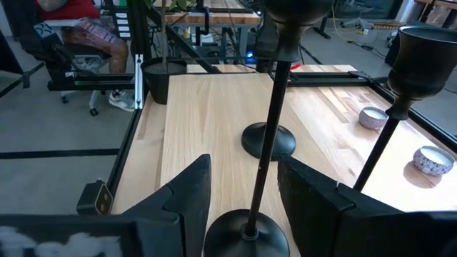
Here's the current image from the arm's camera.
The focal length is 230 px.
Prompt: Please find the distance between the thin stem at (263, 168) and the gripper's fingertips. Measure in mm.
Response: 18 mm

